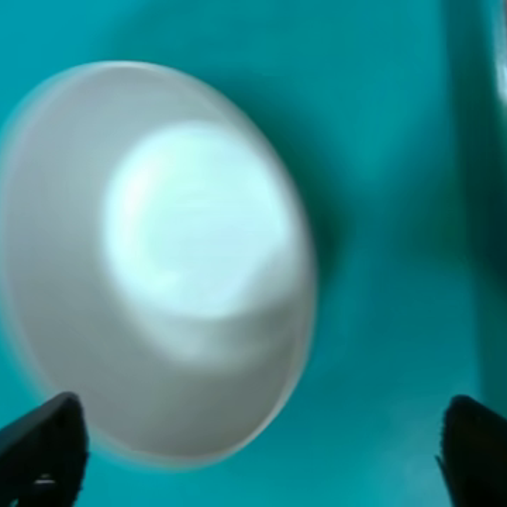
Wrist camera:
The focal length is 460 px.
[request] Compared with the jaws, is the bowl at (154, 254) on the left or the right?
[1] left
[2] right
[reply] 1
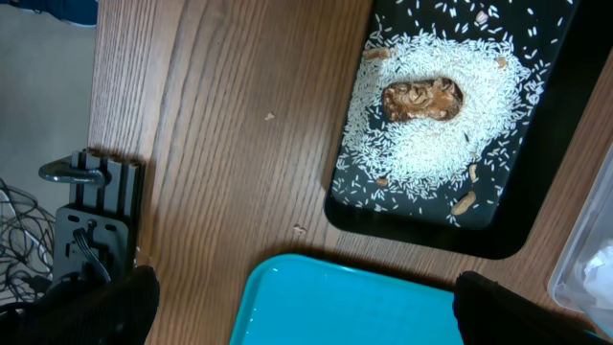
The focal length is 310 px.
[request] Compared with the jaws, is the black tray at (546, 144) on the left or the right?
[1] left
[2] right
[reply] 2
